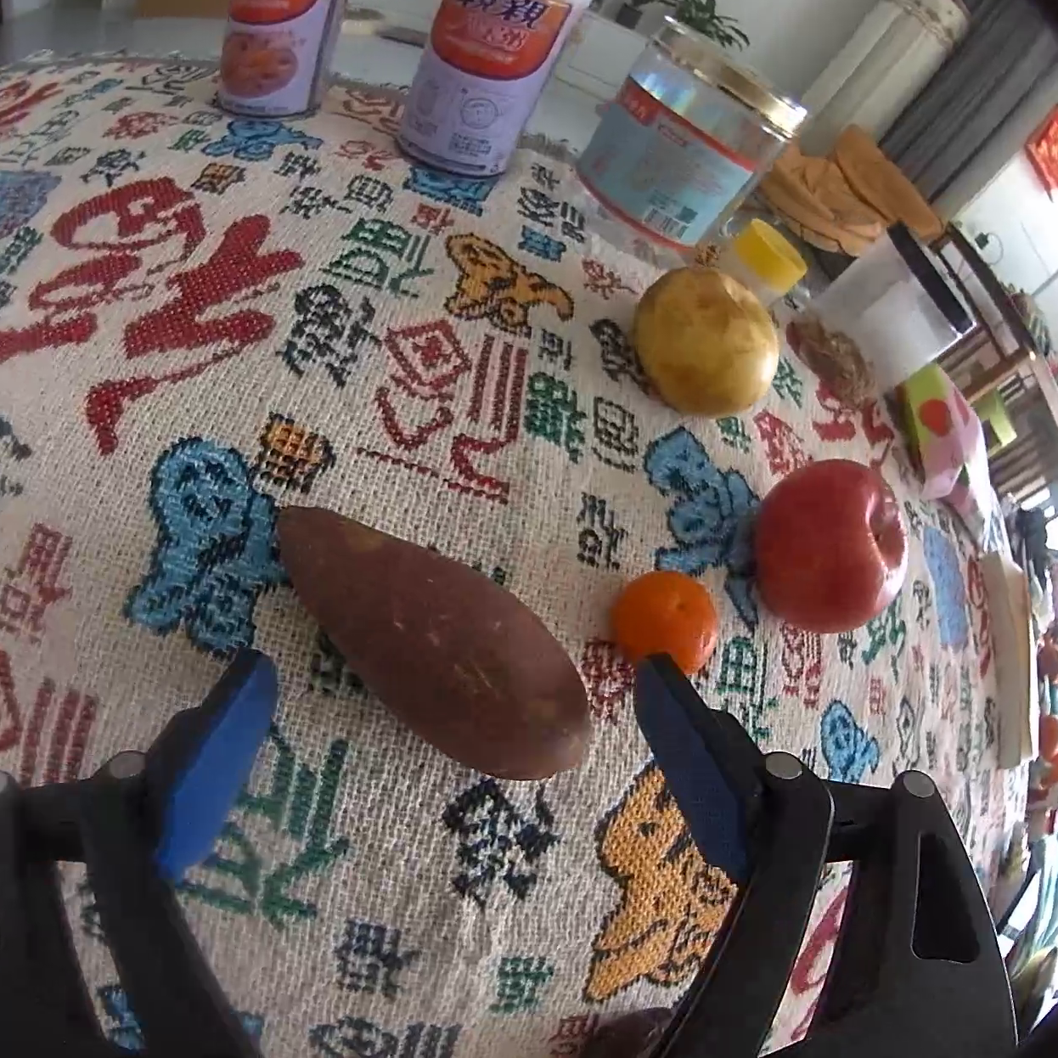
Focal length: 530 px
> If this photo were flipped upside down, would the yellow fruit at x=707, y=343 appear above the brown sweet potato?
no
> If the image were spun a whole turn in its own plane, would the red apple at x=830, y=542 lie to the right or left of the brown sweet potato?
right
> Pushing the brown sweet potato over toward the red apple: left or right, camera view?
right
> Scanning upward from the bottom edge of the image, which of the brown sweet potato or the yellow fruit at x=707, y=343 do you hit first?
the brown sweet potato
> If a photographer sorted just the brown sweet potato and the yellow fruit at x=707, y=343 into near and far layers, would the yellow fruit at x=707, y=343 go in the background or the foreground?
the background
